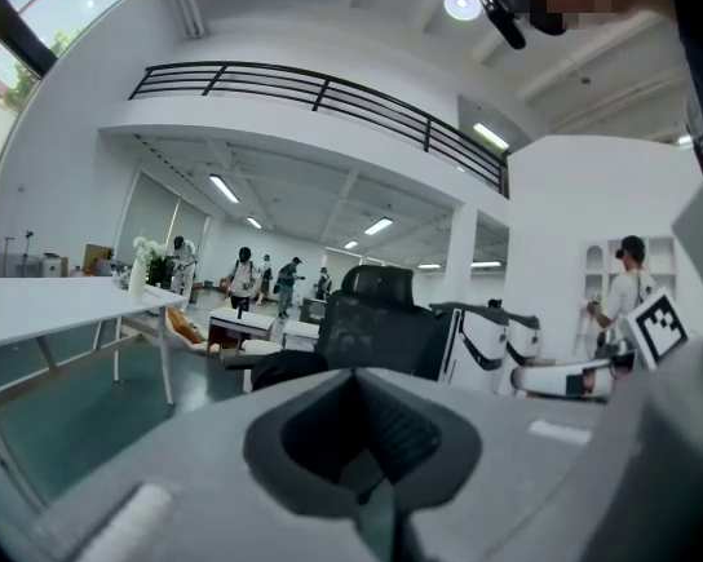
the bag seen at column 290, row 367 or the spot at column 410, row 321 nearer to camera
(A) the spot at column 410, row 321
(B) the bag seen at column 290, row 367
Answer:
(B) the bag seen at column 290, row 367
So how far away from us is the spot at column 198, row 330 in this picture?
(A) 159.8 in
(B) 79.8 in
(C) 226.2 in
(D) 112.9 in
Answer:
(B) 79.8 in
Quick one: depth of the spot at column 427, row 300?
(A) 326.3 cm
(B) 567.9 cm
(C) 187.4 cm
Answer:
(B) 567.9 cm
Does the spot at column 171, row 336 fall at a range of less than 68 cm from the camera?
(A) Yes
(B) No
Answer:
(B) No
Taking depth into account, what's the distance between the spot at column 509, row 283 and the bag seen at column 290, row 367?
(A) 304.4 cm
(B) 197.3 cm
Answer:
(A) 304.4 cm
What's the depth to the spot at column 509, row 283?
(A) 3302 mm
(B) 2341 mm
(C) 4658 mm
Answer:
(B) 2341 mm
